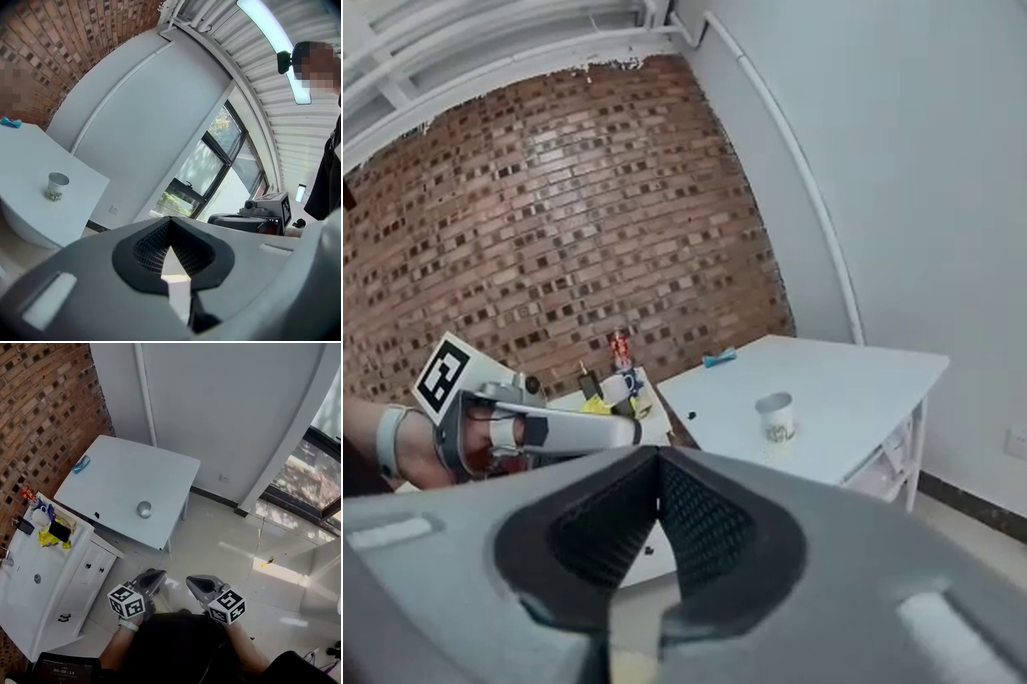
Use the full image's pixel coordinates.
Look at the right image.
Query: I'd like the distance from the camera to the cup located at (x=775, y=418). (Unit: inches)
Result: approx. 18.7 in
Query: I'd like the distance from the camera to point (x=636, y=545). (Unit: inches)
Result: approx. 3.7 in
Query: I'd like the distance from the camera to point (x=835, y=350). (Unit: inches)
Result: approx. 31.7 in
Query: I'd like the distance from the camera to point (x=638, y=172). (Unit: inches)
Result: approx. 41.0 in
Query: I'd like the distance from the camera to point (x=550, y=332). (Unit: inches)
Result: approx. 40.0 in
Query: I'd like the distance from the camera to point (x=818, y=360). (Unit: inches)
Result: approx. 31.2 in
